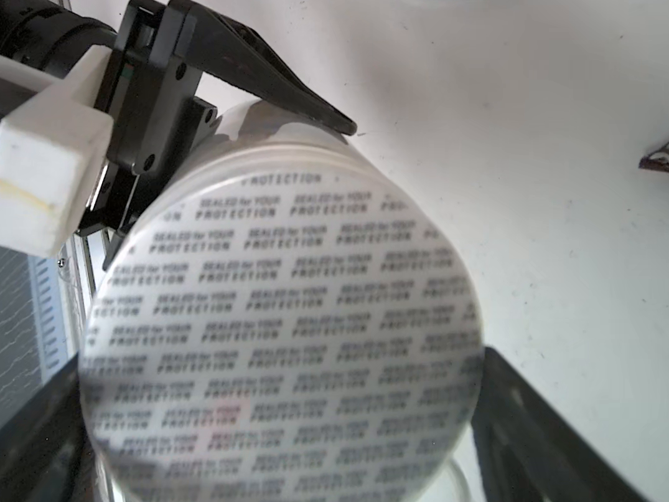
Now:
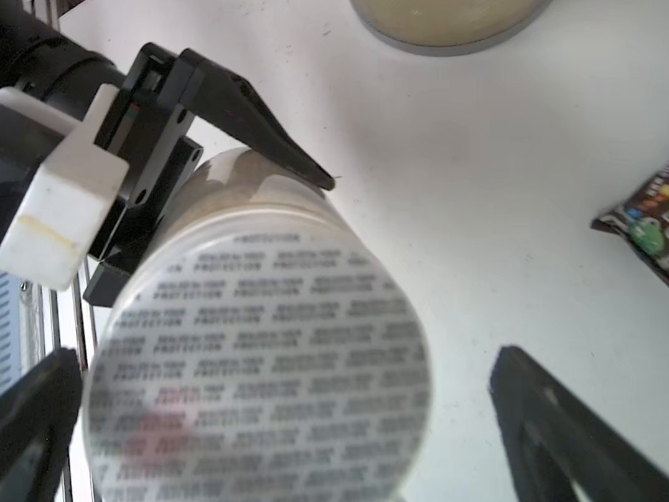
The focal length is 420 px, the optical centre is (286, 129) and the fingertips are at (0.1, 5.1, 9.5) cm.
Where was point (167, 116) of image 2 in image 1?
[163, 72]
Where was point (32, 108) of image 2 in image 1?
[3, 67]
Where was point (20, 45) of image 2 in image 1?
[12, 18]
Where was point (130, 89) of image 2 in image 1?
[123, 48]
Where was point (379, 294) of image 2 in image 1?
[420, 243]
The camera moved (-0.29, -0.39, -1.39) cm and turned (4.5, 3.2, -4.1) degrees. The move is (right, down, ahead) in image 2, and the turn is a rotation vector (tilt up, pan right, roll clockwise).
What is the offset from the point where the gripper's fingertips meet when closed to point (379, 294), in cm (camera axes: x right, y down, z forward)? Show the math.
In image 1: (420, 243)
Lens distortion: small
Without the rotation = (420, 243) rotated by (-4.5, -3.2, 4.1) degrees = (388, 286)
Disparity in x = 388 - 379 = 9 px, too small to triangulate
Estimated depth ≈ 10.1 cm
Right of the camera ≈ 2.2 cm
Down from the camera ≈ 3.7 cm
From the fingertips = (right, down, depth) - fingertips = (2.2, 3.7, 10.1) - (0.1, 5.1, 9.5) = (2.1, -1.4, 0.6) cm
Between the fingers? maybe
